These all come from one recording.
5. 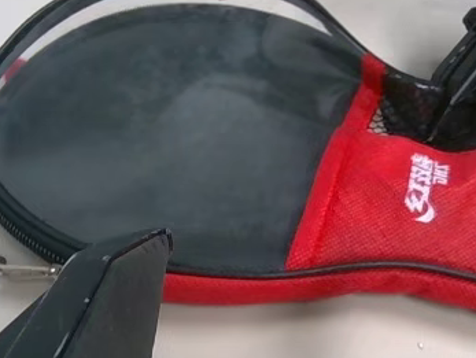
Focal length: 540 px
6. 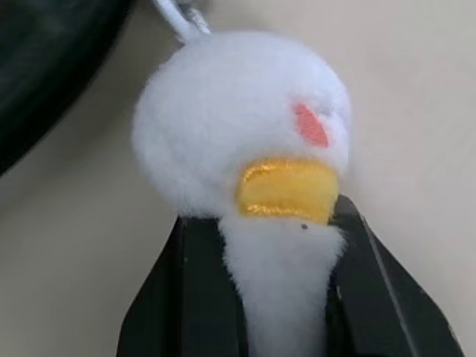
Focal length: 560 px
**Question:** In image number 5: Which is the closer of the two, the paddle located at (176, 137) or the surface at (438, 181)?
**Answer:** The surface at (438, 181), I think.

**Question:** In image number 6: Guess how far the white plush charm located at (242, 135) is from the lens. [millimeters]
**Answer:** Close to 77 millimetres.

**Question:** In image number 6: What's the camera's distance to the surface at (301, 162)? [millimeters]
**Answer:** The surface at (301, 162) sits about 75 millimetres away.

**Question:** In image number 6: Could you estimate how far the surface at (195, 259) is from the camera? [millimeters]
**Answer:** Around 68 millimetres.

